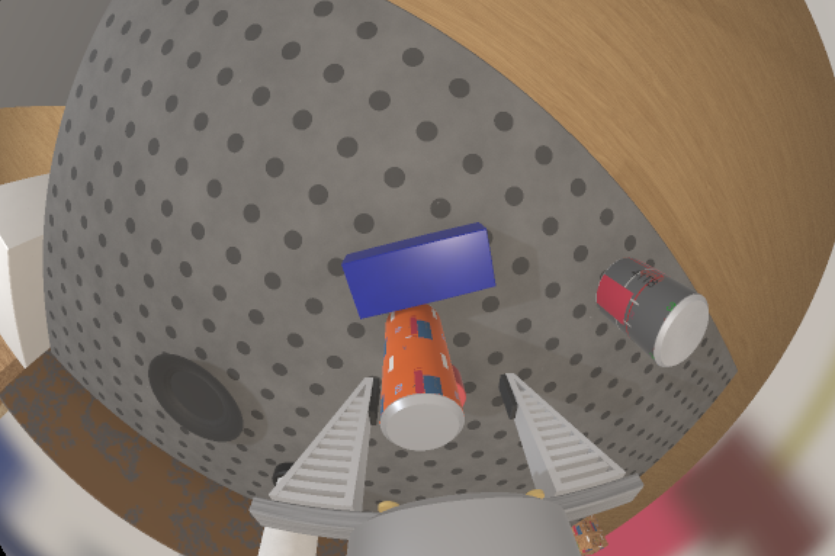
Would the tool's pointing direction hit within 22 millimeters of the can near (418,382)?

no

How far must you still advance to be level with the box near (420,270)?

137 millimeters or so.

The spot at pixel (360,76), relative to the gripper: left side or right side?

Left for the spot at pixel (360,76).

